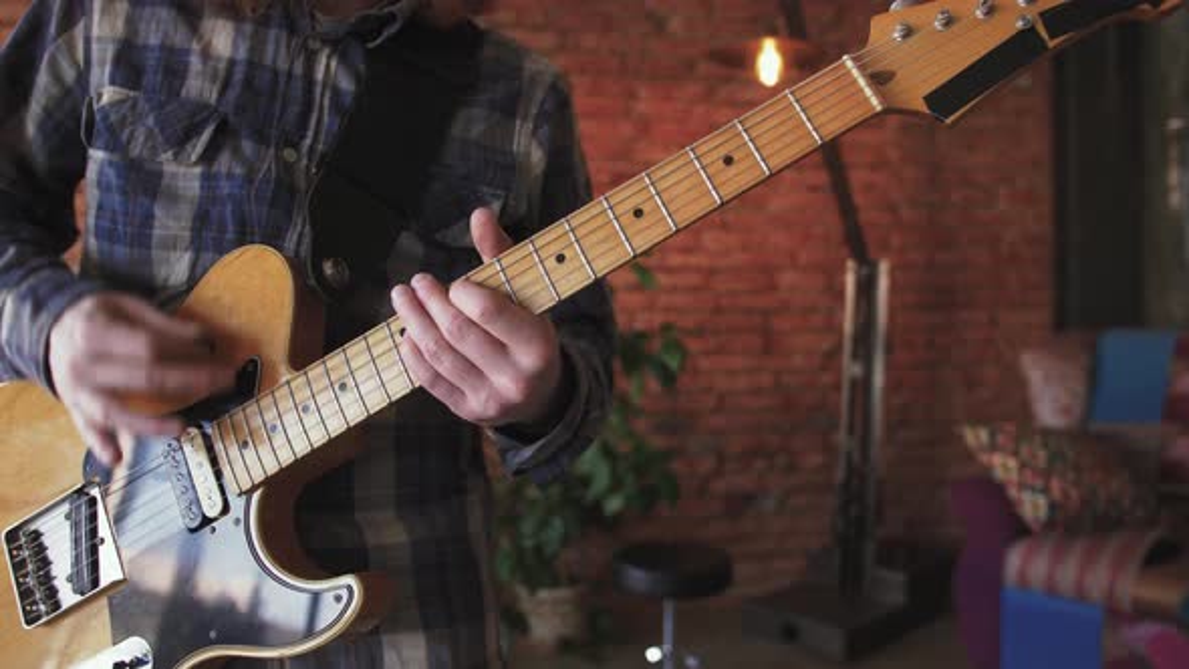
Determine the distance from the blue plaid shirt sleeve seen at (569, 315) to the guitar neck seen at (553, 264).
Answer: My estimate is 3.8 inches.
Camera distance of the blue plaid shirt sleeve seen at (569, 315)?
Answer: Depth: 32.6 inches.
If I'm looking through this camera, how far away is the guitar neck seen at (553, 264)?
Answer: The depth is 29.0 inches.
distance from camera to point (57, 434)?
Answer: Depth: 31.5 inches.
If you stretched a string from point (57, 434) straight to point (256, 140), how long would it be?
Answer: Somewhere around 9.4 inches.
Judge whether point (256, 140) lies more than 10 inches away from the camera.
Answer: Yep
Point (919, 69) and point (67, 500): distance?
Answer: They're about 24.3 inches apart.
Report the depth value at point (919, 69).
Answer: 28.5 inches, roughly.
